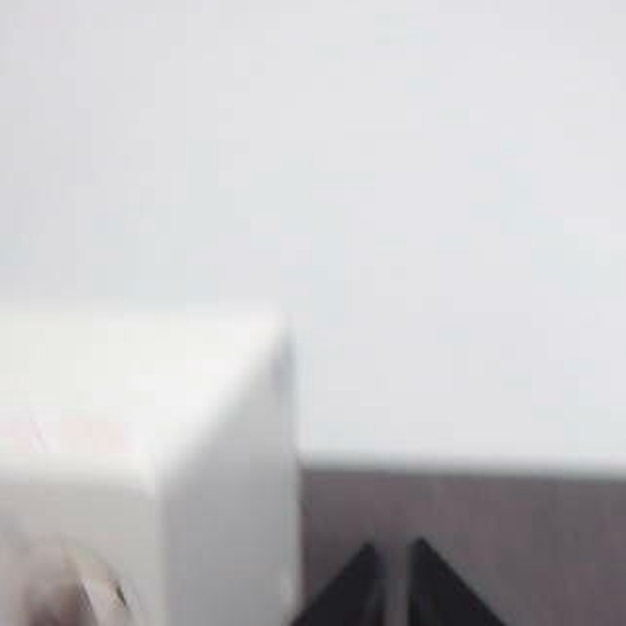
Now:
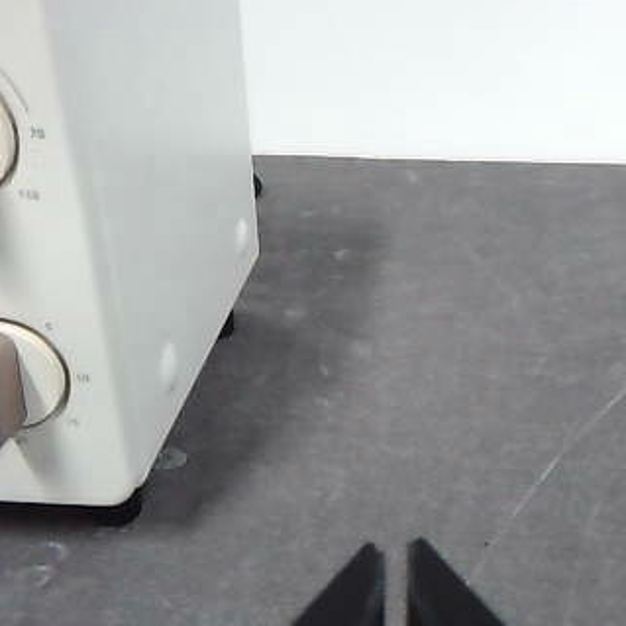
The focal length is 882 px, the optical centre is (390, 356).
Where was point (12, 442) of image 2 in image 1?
out of view
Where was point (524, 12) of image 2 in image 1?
[538, 351]
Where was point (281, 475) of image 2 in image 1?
out of view
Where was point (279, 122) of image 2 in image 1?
[319, 433]
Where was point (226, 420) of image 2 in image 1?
out of view
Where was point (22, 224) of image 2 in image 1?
out of view
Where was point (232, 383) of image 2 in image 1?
out of view
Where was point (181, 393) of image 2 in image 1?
out of view
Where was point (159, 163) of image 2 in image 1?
[229, 592]
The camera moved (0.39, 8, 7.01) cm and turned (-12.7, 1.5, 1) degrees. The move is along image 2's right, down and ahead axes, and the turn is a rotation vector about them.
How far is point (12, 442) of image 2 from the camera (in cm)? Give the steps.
Same point in image 1: out of view, so can't triangulate
Estimated depth ≈ 28.2 cm
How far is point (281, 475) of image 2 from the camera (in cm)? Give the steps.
Same point in image 1: out of view, so can't triangulate
Estimated depth ≈ 35.1 cm
